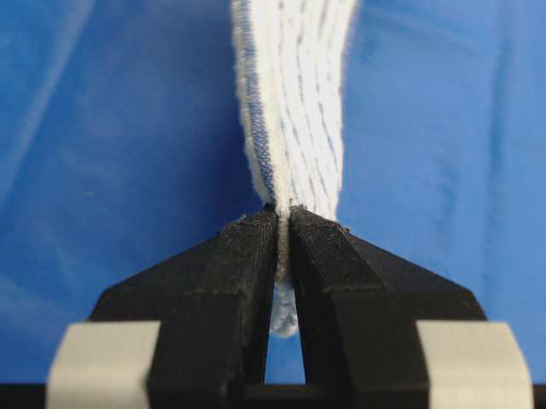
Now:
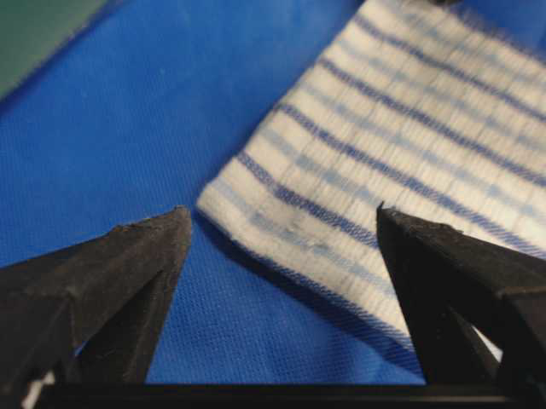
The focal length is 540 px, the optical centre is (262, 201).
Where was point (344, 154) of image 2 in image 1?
out of view
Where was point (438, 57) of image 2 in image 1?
out of view
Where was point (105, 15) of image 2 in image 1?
out of view
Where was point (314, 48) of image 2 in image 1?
out of view
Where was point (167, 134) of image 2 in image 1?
out of view
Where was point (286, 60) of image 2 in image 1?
out of view
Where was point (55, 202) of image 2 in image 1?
out of view
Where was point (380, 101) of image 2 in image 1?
out of view
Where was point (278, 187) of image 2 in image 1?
out of view
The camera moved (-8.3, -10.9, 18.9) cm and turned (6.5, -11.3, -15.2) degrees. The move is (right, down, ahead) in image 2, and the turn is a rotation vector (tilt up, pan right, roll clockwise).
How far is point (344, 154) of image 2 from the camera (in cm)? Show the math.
Same point in image 1: out of view, so can't triangulate
Depth: about 20.0 cm
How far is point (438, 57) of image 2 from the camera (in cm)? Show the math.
Same point in image 1: out of view, so can't triangulate
Depth: about 22.4 cm
